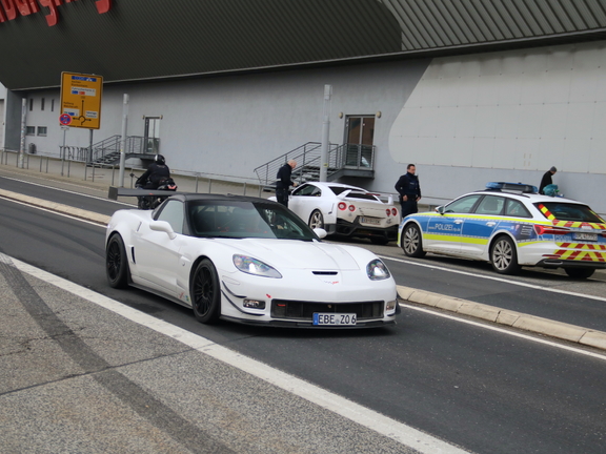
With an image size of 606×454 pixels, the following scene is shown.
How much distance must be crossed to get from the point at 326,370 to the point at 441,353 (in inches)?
54.0

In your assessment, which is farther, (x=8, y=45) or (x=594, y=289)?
(x=8, y=45)

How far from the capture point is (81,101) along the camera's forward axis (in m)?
39.8

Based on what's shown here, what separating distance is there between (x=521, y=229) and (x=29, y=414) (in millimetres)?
10641

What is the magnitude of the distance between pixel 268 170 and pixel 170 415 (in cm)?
3222

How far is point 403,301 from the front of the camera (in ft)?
31.2

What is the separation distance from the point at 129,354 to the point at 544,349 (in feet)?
12.6

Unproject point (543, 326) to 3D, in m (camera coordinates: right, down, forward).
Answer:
(2.51, 1.04, 8.03)

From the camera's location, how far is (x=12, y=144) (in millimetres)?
65245

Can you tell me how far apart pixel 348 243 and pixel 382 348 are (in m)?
12.1

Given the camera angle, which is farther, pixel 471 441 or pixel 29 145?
pixel 29 145

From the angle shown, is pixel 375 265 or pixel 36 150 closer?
pixel 375 265

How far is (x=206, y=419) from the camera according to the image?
466 cm

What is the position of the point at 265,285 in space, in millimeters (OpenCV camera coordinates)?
(-333, 521, 6862)

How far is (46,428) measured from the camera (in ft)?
14.5

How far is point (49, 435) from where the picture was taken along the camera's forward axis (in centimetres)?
430

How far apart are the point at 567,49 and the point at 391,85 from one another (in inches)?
318

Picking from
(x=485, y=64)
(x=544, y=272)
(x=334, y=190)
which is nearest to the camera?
(x=544, y=272)

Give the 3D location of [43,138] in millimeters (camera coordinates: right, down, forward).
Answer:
(-20633, -7073, 61194)

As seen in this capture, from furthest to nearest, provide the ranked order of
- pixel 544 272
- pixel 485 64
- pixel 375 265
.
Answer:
pixel 485 64
pixel 544 272
pixel 375 265

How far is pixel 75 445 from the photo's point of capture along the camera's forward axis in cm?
417

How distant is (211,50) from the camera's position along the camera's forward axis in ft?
125

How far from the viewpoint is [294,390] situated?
5.33 meters
